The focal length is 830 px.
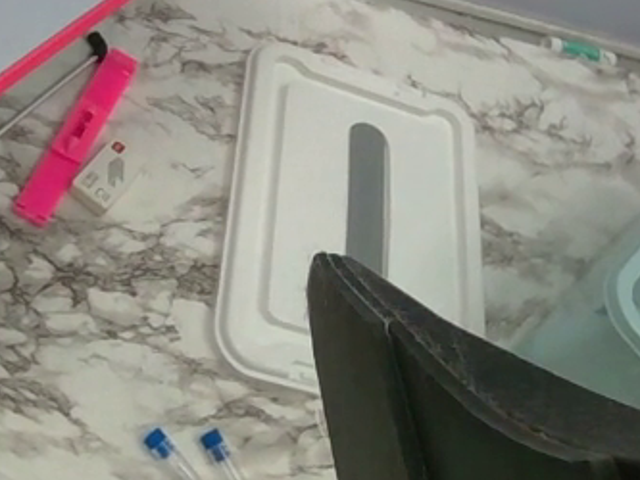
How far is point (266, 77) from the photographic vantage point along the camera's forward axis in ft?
2.223

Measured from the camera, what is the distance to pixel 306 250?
62.5 cm

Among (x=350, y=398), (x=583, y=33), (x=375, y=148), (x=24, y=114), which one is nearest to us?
(x=350, y=398)

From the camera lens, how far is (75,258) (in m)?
0.550

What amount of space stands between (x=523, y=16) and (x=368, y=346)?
0.831 meters

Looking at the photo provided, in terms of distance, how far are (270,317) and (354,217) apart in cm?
11.6

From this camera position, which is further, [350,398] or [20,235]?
[20,235]

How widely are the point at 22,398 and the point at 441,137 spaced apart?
0.417 m

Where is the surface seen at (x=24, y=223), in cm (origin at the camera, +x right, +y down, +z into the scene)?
(-20.1, -1.0, 54.2)

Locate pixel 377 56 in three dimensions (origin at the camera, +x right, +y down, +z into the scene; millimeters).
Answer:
(49, -166, 765)

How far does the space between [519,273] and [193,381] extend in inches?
12.20

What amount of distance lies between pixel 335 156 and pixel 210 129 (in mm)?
102

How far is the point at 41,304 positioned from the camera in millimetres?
525

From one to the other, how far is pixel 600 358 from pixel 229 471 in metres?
0.254

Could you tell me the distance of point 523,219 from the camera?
763 millimetres

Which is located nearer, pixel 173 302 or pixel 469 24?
pixel 173 302

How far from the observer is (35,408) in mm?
499

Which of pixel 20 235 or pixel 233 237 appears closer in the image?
pixel 20 235

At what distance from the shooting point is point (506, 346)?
0.695 m

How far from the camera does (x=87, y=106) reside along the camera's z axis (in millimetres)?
585

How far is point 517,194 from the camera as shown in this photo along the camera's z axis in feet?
2.533

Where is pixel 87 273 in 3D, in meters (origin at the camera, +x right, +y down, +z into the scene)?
(-0.158, 0.023, 0.550)

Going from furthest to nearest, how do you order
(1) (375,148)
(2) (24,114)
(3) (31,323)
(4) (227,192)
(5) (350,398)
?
1. (1) (375,148)
2. (4) (227,192)
3. (2) (24,114)
4. (3) (31,323)
5. (5) (350,398)
